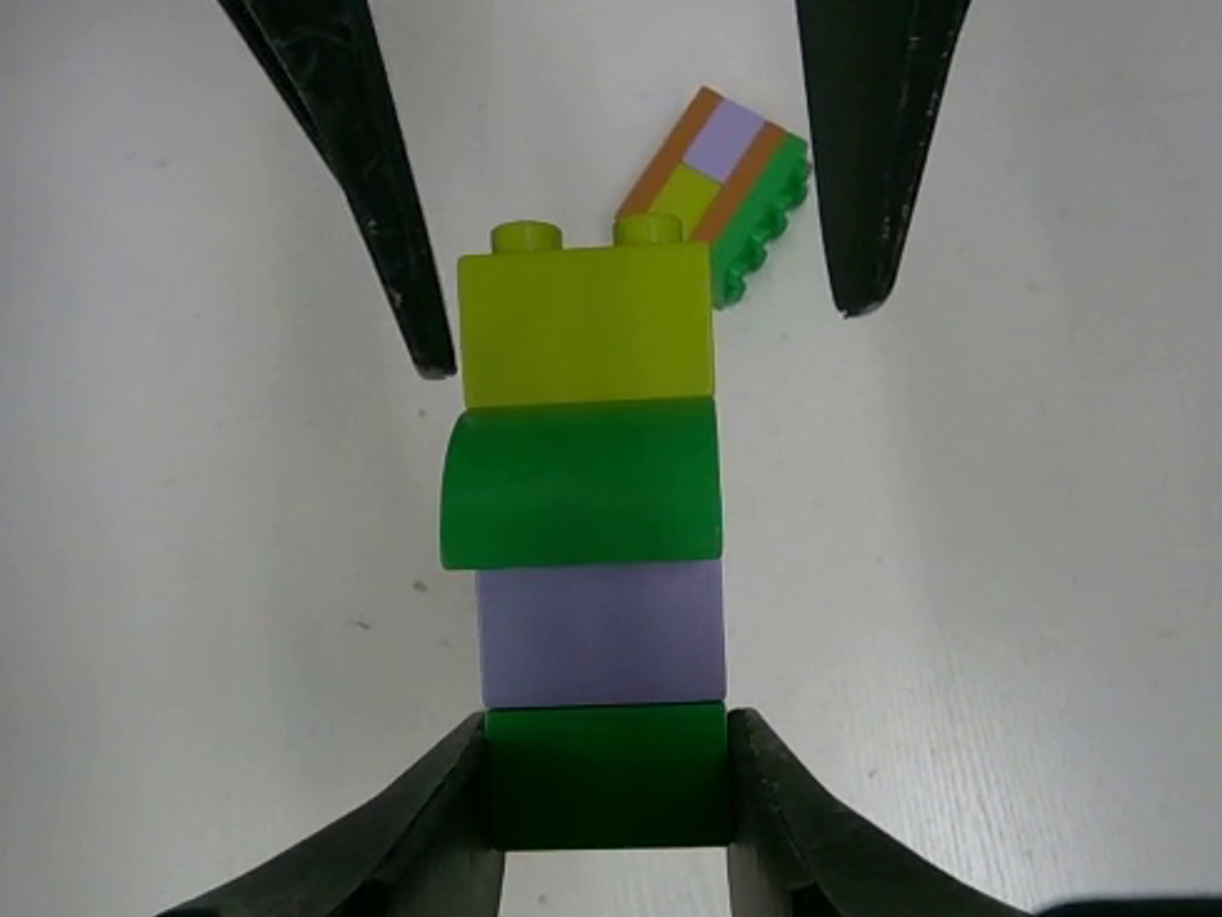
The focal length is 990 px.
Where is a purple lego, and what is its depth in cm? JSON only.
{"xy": [573, 635], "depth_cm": 12.6}
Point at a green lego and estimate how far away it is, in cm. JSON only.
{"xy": [583, 775], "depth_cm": 12.9}
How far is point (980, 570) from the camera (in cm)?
37.8
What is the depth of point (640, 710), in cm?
12.7
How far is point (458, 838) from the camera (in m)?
0.107
